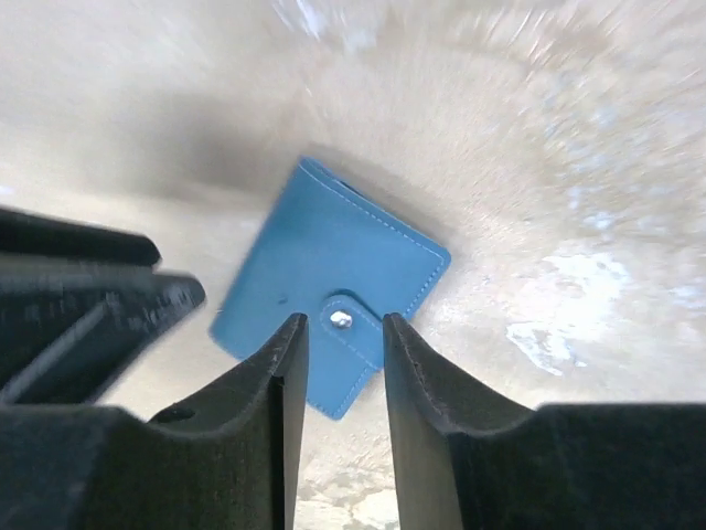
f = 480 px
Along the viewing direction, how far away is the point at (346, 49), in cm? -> 19.0cm.
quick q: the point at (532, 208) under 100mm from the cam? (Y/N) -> N.
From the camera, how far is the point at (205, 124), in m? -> 0.215m.
